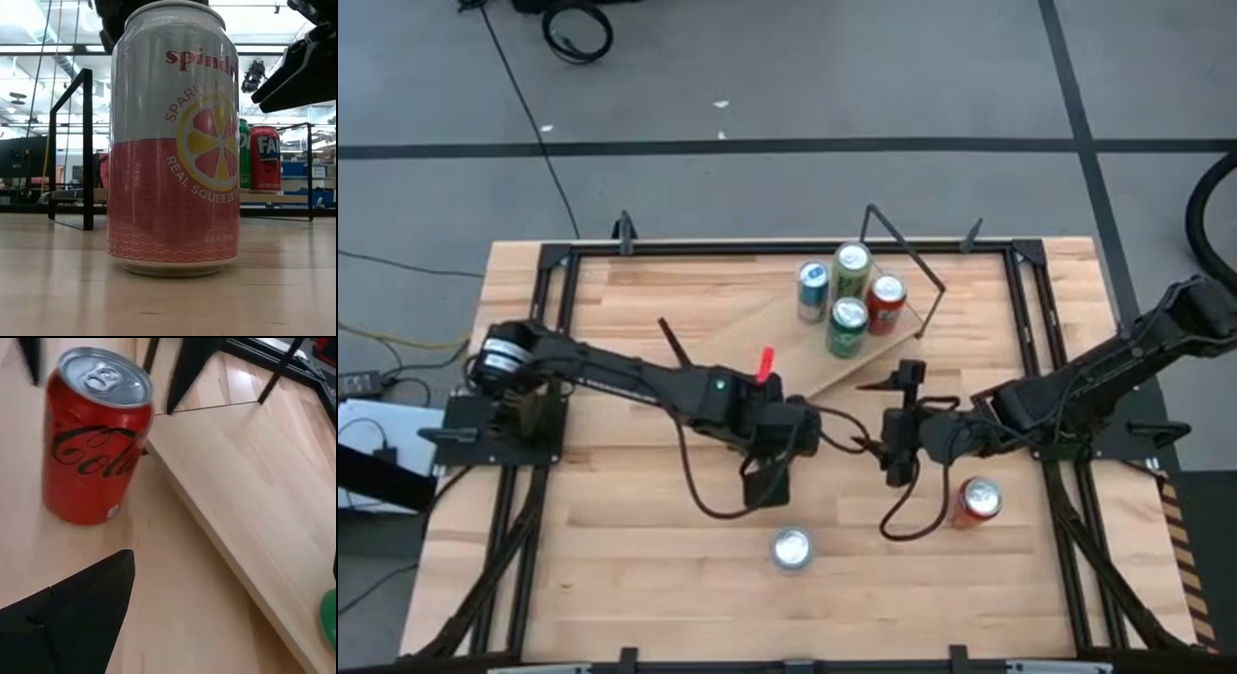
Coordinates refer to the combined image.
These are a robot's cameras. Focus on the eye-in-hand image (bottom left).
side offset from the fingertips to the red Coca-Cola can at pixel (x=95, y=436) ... Left 78 mm
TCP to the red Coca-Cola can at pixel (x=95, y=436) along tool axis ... 84 mm
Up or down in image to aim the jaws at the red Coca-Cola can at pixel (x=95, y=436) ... Up
